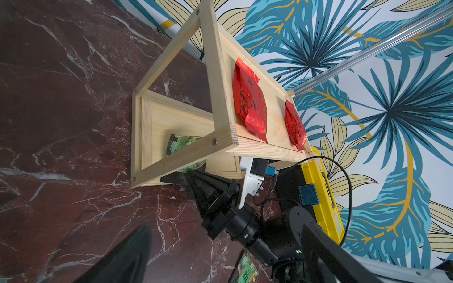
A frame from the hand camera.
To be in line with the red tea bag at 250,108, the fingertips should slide 3 cm to the right.
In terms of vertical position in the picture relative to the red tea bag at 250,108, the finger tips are further down.
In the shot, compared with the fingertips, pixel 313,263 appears lower.
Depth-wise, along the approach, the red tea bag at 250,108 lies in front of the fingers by 12 cm.
